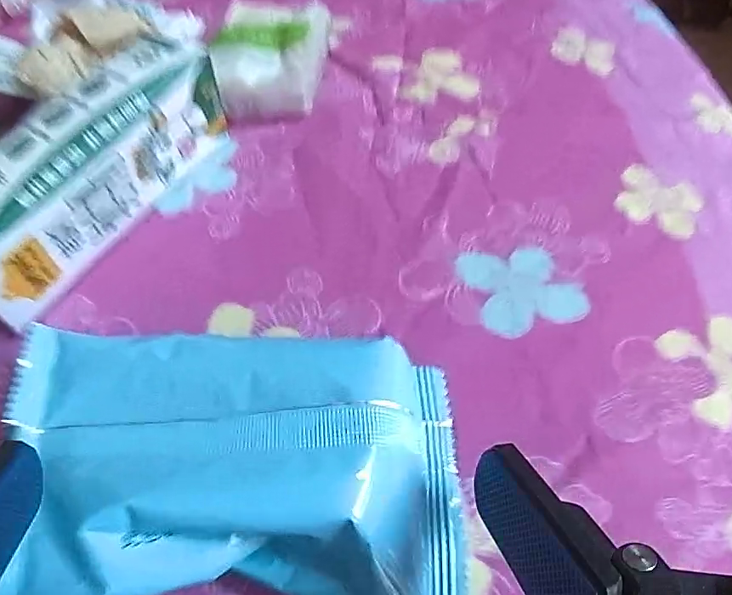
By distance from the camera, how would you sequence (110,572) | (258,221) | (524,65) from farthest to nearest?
1. (524,65)
2. (258,221)
3. (110,572)

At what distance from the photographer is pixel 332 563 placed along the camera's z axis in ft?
0.359

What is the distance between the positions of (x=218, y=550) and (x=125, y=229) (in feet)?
0.413

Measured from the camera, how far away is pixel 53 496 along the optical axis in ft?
0.348

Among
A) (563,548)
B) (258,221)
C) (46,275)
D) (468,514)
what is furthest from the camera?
(258,221)

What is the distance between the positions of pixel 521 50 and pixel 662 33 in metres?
0.118

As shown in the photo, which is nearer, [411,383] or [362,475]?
[362,475]

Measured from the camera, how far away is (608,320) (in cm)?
16.0

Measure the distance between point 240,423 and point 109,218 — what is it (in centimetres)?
9.7

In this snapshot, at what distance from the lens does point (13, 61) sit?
7.80 inches

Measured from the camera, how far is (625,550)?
0.074 meters

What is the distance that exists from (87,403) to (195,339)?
1.39 inches

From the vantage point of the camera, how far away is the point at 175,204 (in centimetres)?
19.0

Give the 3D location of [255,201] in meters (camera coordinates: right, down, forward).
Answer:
(-0.040, -0.036, 0.189)

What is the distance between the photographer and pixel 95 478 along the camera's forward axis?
10.8 centimetres

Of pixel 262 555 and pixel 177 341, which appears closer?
pixel 262 555

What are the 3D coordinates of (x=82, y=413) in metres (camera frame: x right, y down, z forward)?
(-0.075, 0.032, 0.123)

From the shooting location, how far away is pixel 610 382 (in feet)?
0.487

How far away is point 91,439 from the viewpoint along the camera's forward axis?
0.117 meters

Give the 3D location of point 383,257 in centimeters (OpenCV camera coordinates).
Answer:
(0.6, -1.3, 17.4)

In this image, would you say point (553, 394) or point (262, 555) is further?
point (553, 394)

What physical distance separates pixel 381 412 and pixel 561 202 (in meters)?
0.113

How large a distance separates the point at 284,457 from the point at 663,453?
113mm
